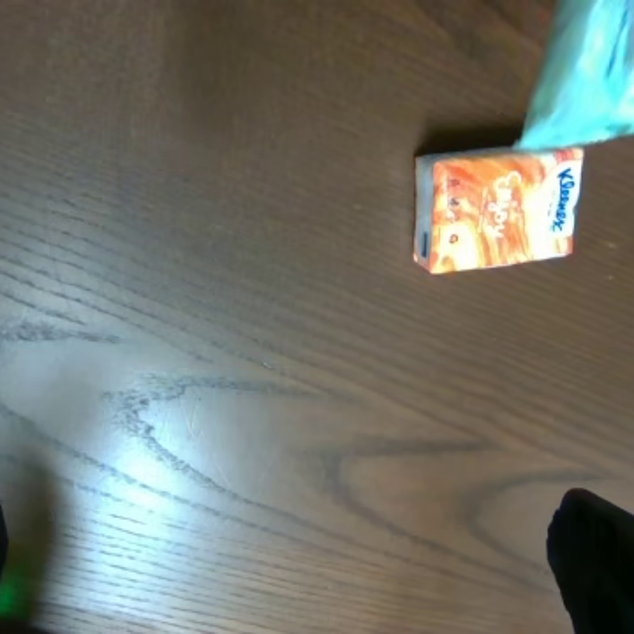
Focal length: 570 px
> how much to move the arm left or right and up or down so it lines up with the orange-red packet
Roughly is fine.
0.10 metres right, 0.01 metres up
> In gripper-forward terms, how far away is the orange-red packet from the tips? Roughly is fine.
Approximately 0.19 metres
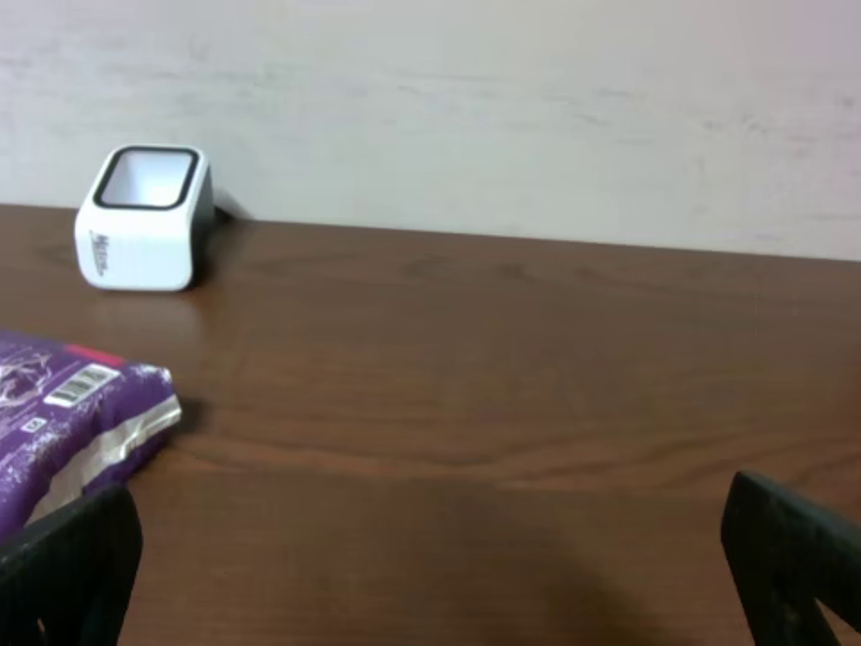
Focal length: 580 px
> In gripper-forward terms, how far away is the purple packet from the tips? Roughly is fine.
Approximately 0.14 metres
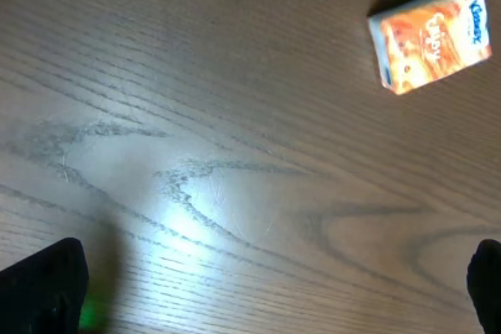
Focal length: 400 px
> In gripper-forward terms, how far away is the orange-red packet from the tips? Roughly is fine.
Approximately 0.19 metres
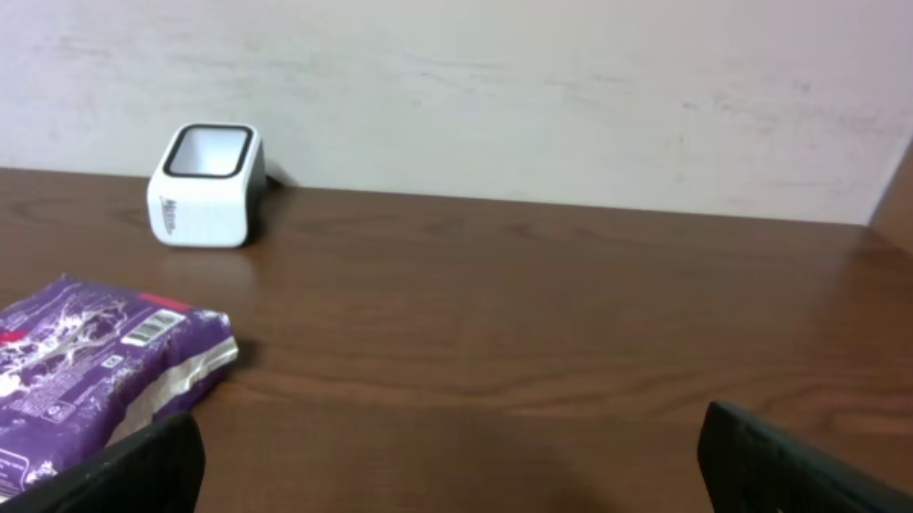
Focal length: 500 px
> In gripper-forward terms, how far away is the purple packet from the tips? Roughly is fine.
Approximately 0.14 metres
